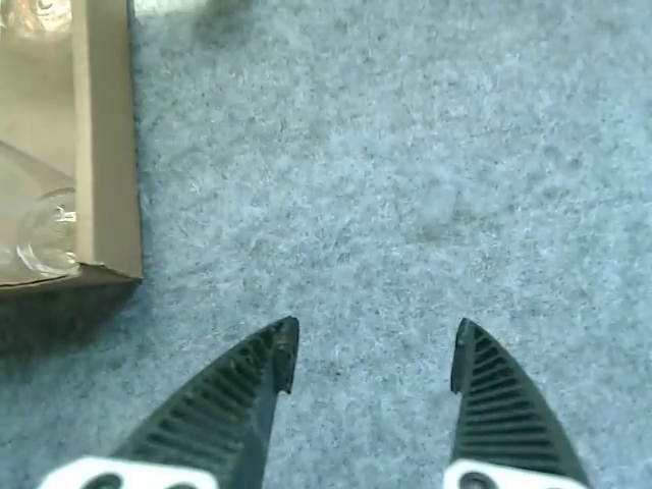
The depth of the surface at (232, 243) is 18.4 cm.
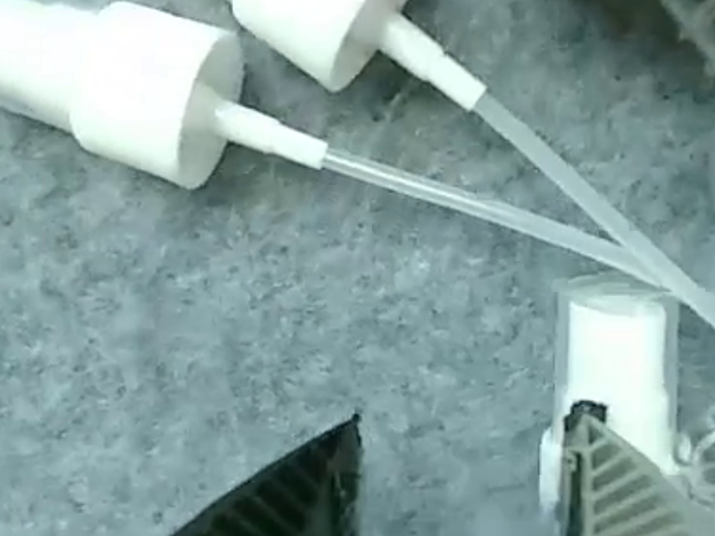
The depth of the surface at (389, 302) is 14.1 cm.
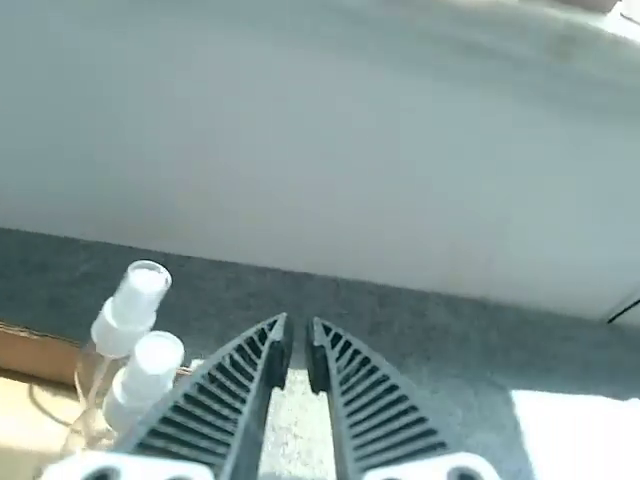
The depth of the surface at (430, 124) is 32.4 cm.
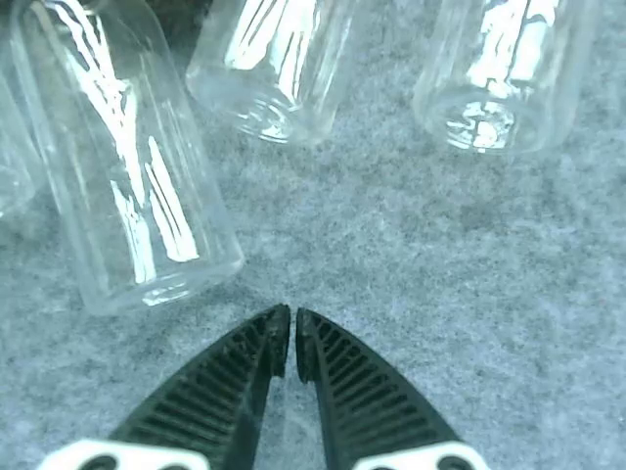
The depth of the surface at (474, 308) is 13.4 cm.
